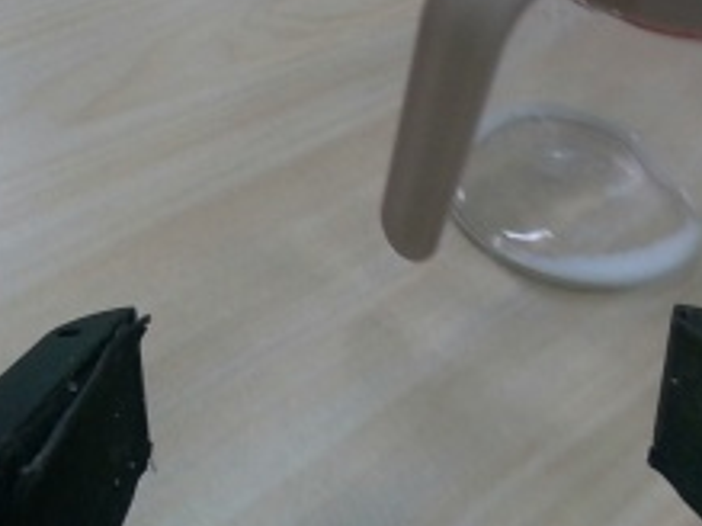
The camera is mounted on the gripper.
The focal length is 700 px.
depth of point (x=472, y=261)
[millimetres] Digits only.

192

depth of point (x=203, y=469)
[millimetres] Digits only.

146

depth of point (x=399, y=441)
[millimetres] Digits only.

155

